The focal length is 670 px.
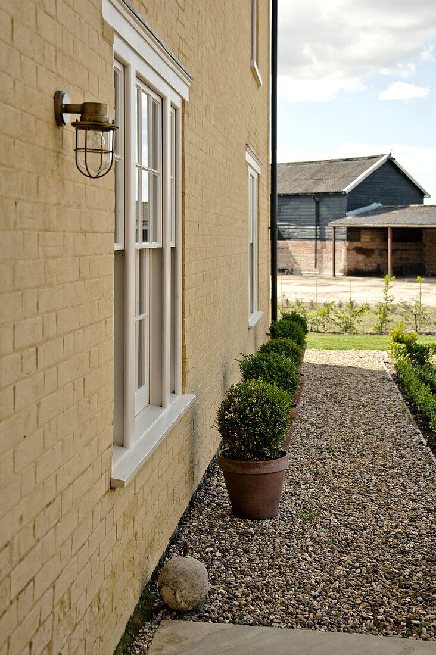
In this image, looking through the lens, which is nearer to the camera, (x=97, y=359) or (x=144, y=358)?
(x=97, y=359)

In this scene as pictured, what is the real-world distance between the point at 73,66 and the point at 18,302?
1011 millimetres

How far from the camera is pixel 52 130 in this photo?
2311 millimetres

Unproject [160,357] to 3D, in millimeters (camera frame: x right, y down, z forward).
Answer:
(-377, 197, 4367)

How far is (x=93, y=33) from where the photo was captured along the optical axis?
8.93 feet

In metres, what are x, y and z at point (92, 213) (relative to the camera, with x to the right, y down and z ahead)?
(-0.52, -0.47, 2.76)

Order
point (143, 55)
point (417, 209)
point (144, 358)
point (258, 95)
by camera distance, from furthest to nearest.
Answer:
point (417, 209) > point (258, 95) > point (144, 358) > point (143, 55)

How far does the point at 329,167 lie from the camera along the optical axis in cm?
4016

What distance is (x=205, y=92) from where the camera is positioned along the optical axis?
17.9 ft

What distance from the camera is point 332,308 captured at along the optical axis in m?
17.1

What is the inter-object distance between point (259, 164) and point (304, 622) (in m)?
7.95

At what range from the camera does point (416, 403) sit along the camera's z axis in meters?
8.93

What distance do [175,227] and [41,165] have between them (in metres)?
2.42

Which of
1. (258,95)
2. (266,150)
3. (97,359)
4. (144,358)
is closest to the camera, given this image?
(97,359)

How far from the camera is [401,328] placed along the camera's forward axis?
13.1 m

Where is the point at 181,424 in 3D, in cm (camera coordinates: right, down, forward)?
(-26, 69, 475)

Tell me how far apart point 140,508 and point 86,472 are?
1.00 metres

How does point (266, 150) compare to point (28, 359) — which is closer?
point (28, 359)

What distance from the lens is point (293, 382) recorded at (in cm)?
684

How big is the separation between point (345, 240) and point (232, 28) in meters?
29.3

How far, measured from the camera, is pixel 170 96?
4188mm

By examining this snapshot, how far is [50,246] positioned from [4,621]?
47.8 inches

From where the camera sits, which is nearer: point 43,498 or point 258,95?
point 43,498
